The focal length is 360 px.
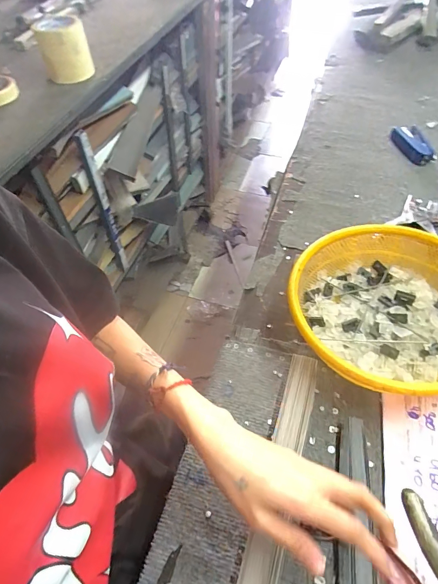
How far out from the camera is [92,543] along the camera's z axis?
0.883 ft

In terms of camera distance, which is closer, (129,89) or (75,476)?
(75,476)

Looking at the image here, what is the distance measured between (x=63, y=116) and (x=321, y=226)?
507mm

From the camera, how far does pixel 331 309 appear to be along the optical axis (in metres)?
0.473

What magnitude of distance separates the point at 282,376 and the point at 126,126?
2.647ft

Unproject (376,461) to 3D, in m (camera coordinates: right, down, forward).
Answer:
(0.165, 0.178, 0.381)

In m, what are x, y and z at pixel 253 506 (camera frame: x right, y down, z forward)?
(0.025, 0.159, 0.268)

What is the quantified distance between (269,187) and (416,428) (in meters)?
0.461

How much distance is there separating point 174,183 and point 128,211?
0.353 meters

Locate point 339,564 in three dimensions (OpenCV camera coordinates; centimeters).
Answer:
(10.9, 24.6, 32.9)

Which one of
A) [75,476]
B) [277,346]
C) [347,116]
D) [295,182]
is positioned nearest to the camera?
[75,476]

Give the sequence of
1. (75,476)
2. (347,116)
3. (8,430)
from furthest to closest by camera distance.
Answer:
(347,116) > (75,476) > (8,430)

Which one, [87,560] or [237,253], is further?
[237,253]

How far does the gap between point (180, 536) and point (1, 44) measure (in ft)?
3.500

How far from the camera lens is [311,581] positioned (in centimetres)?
32.4

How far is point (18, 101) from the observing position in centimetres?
63.9

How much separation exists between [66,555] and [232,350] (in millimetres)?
276

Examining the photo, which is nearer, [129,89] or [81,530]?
[81,530]

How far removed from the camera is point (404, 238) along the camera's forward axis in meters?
0.478

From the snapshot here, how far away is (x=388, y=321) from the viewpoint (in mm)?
447

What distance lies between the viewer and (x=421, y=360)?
0.423 meters

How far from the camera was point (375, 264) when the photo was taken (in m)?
0.508

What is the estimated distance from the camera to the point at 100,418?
26.5cm
